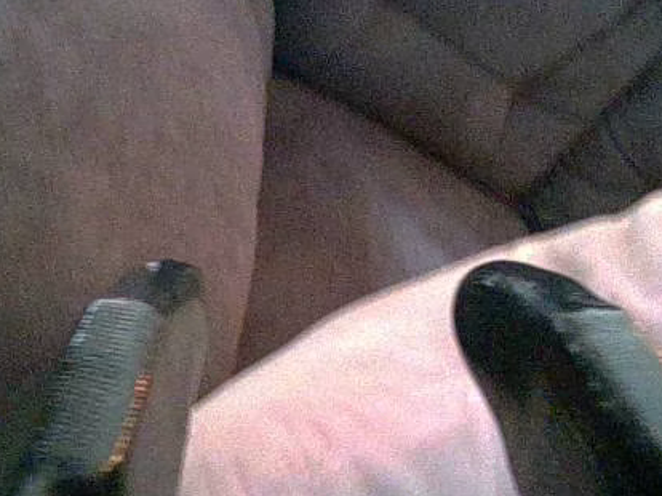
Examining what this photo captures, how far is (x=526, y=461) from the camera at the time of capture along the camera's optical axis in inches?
3.29

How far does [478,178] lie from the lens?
2.884 ft

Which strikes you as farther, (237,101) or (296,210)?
(296,210)

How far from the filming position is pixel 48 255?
0.867ft

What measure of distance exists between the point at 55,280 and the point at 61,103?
0.304ft

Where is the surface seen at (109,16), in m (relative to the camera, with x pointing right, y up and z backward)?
(-0.126, 0.132, -0.356)

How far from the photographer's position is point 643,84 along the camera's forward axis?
2.877 ft

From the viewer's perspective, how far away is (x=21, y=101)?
286 millimetres

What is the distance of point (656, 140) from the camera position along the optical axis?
0.91 meters

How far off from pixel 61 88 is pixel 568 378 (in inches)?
11.70

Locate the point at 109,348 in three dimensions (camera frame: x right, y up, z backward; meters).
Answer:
(-0.024, -0.011, -0.067)

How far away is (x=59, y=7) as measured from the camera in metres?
0.33

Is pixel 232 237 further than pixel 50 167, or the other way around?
pixel 232 237

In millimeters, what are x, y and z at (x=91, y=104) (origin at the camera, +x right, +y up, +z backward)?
(-120, 72, -315)

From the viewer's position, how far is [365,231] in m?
0.61

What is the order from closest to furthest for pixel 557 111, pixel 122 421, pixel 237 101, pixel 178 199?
pixel 122 421, pixel 178 199, pixel 237 101, pixel 557 111

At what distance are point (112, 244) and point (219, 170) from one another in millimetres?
115

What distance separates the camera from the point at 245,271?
407 mm

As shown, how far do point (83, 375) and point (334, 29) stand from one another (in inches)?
26.48

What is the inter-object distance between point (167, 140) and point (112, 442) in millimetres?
311

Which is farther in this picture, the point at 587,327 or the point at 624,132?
the point at 624,132

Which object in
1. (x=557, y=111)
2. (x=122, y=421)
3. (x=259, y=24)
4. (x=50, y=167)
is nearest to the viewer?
(x=122, y=421)

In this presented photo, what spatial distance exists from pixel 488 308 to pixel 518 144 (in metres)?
0.81
